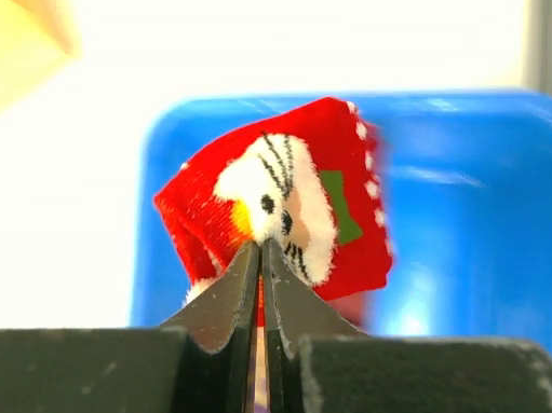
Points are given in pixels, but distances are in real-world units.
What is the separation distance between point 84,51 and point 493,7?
45.1cm

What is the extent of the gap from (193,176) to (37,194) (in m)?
0.44

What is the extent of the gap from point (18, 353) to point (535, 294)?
345 mm

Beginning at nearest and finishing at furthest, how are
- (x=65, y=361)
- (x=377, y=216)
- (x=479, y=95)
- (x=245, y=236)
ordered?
(x=65, y=361)
(x=245, y=236)
(x=377, y=216)
(x=479, y=95)

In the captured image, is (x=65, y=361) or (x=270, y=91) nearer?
(x=65, y=361)

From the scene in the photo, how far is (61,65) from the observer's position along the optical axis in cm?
50.5

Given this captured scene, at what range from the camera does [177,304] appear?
34.1 cm

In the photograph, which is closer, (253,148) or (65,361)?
(65,361)

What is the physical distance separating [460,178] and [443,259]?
7.4cm

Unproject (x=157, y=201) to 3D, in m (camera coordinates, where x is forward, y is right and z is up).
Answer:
(0.151, -0.043, 0.002)

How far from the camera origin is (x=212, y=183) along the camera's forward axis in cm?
14.8

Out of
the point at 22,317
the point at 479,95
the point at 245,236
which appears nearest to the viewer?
the point at 245,236

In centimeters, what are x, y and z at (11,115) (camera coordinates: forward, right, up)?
(52.6, -33.6, 11.5)

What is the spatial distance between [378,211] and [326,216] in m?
0.03

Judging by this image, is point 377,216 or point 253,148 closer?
point 253,148

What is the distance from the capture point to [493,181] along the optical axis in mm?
361

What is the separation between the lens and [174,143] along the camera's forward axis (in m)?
0.33

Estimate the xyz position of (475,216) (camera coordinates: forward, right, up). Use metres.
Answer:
(0.374, 0.176, -0.008)

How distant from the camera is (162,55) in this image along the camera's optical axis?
1.556ft

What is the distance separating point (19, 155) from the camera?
51.8 cm

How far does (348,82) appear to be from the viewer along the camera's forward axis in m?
0.41

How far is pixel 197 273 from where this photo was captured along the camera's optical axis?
0.15 meters

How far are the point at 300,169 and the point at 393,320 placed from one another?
27.8 centimetres
